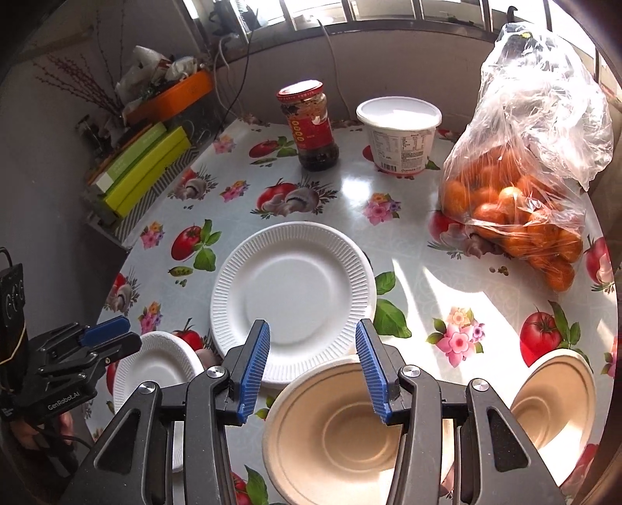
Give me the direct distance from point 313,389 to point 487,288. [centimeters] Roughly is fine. A straight line from point 313,389 to point 487,288 would be 19 centimeters long.
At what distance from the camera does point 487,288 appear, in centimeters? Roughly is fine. Point 487,288 appears at a camera distance of 19 centimeters.
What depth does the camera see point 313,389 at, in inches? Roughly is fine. The depth of point 313,389 is 6 inches.
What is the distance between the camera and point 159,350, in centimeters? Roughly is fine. From the viewpoint of this photo, point 159,350 is 23 centimeters away.
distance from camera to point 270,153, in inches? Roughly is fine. Along the camera's viewing axis, point 270,153 is 17 inches out.
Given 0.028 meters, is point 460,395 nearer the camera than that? no
